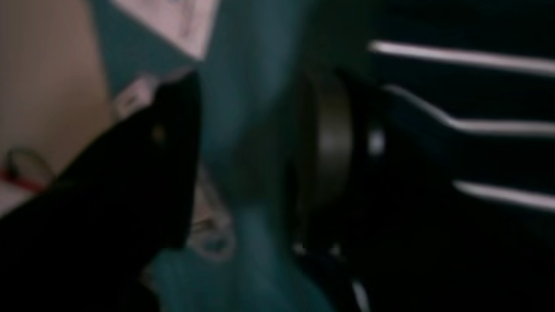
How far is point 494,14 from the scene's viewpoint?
16.5 centimetres

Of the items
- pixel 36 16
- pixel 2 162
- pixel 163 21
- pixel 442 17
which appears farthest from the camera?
pixel 2 162

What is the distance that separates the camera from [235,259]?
31.9 cm

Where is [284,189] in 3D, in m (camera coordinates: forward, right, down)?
(0.265, 0.004, 0.020)

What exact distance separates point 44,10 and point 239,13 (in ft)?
0.72

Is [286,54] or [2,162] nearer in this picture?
[286,54]

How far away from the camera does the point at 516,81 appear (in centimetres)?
17.0

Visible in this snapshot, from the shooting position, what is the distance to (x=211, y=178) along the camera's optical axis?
30.1 centimetres

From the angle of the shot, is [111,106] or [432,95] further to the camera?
[111,106]

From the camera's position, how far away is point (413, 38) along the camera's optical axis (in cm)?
18.6

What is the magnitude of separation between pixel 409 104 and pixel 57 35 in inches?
12.09

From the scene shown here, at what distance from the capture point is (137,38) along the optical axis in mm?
293

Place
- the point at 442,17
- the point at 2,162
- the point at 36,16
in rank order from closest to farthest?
the point at 442,17 < the point at 36,16 < the point at 2,162

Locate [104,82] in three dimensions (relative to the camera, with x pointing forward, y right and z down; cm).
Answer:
(33.8, -14.3, -6.1)

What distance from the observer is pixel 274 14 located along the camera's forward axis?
0.22 metres

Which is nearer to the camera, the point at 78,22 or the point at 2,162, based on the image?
the point at 78,22

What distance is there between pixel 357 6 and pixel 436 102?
0.06m

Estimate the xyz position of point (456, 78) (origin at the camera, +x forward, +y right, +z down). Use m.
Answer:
(0.183, 0.077, -0.034)

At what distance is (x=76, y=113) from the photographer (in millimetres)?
378

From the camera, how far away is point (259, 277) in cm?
31.0

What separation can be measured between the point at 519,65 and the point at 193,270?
0.29m

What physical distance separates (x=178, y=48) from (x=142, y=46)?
0.127 ft

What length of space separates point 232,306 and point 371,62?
0.23m
